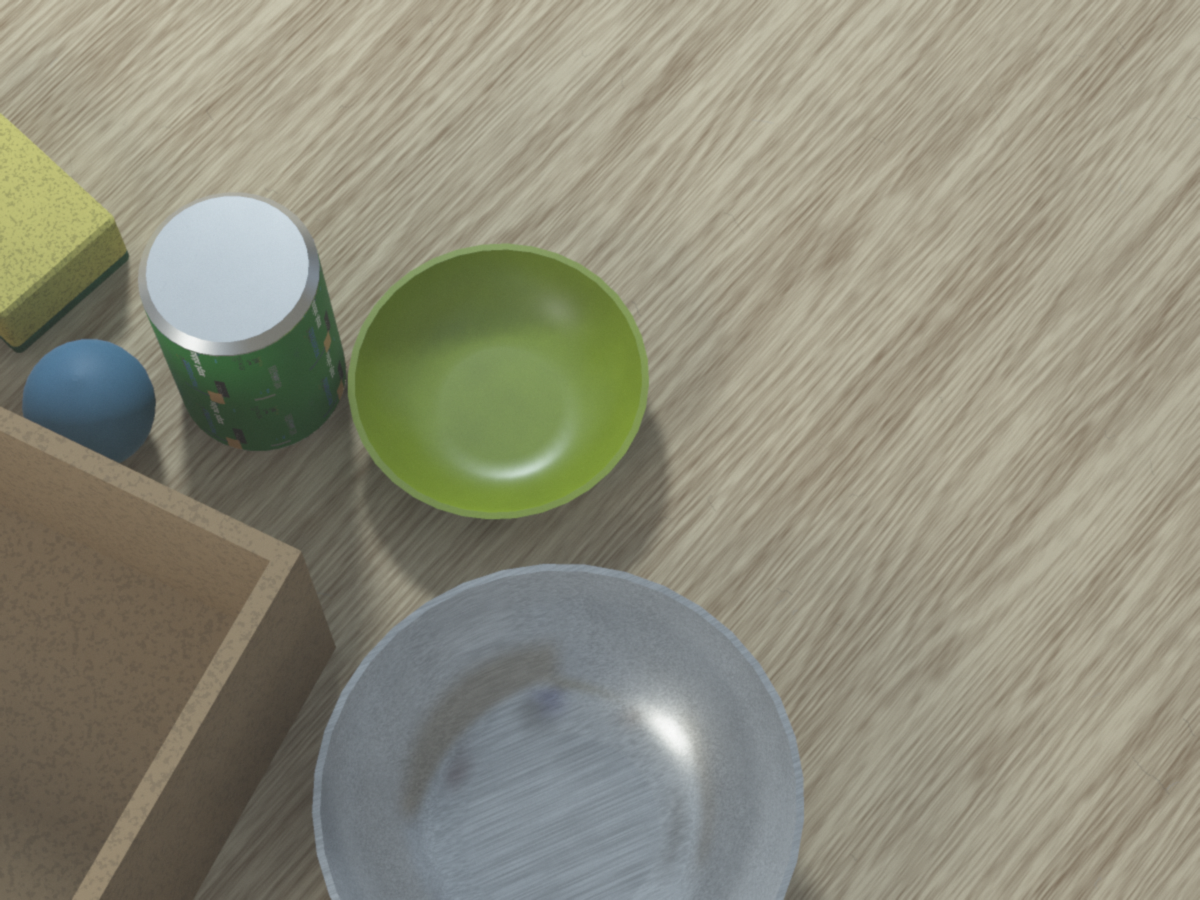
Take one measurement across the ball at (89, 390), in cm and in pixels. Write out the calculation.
Actual span ≈ 5.5 cm
Opposite edges: (36, 365), (153, 421)
Span in the image = √((153 − 36)² + (421 − 365)²) = 130 px
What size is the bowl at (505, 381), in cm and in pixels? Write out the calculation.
Actual span ≈ 13.0 cm
Opposite edges: (348, 381), (648, 381)
Span in the image = 648 − 348 = 300 px
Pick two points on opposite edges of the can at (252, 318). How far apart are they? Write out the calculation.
Actual span ≈ 7.1 cm
Opposite edges: (162, 349), (328, 294)
Span in the image = √((328 − 162)² + (349 − 294)²) = 175 px
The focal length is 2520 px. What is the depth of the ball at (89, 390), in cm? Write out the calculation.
Distance = focal length × actual span / span in the image = 2520 × 5.5 / 130 = 106.6 cm
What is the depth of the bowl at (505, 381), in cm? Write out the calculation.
Distance = focal length × actual span / span in the image = 2520 × 13.0 / 300 = 109.2 cm
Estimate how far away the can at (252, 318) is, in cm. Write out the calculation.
Distance = focal length × actual span / span in the image = 2520 × 7.1 / 175 = 102.2 cm
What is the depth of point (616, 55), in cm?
118.5
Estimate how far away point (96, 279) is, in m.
1.138
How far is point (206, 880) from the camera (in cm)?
103.9
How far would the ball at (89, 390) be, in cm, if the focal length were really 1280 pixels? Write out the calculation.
Distance = focal length × actual span / span in the image = 1280 × 5.5 / 130 = 54.2 cm
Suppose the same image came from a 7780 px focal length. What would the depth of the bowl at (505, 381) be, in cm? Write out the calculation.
Distance = focal length × actual span / span in the image = 7780 × 13.0 / 300 = 337.1 cm
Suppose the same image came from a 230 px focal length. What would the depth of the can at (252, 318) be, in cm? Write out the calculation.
Distance = focal length × actual span / span in the image = 230 × 7.1 / 175 = 9.3 cm
